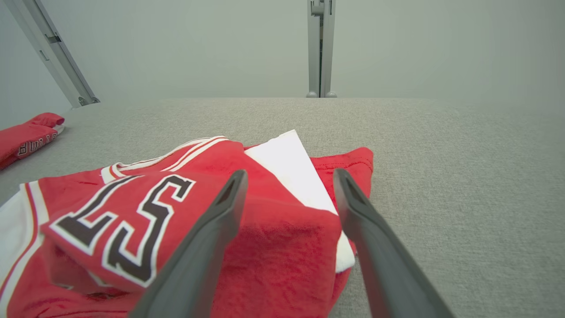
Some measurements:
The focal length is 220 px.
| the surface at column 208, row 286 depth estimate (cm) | 6 |
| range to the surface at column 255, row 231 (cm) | 11 |
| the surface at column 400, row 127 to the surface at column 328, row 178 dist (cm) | 16 |
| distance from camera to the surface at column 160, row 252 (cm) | 10 |
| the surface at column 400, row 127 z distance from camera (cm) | 30 |
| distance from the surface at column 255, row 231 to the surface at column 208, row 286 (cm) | 5 |
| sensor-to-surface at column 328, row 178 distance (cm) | 21 |
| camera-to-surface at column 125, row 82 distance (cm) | 88 |
